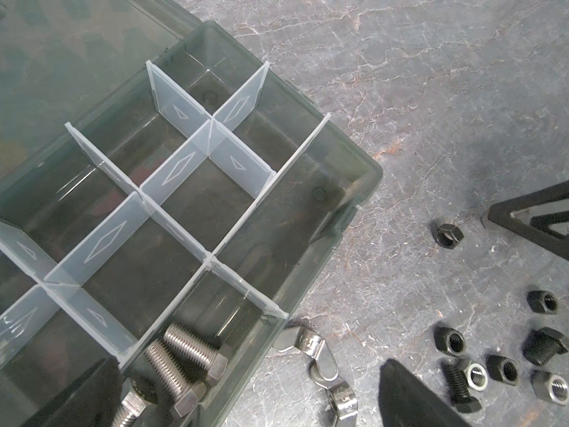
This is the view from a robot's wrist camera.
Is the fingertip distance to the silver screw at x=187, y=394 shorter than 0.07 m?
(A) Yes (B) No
B
